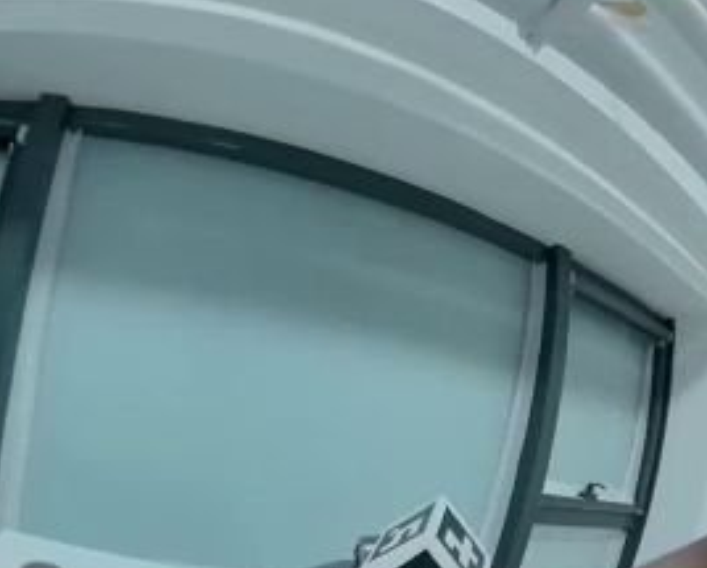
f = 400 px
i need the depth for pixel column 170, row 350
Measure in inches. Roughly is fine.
approx. 40 in
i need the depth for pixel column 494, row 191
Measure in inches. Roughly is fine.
approx. 54 in
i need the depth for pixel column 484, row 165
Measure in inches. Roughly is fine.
approx. 48 in
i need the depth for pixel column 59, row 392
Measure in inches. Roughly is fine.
approx. 33 in
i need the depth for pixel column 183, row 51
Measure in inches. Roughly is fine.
approx. 34 in
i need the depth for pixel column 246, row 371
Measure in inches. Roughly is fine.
approx. 43 in
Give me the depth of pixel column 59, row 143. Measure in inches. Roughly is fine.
approx. 37 in
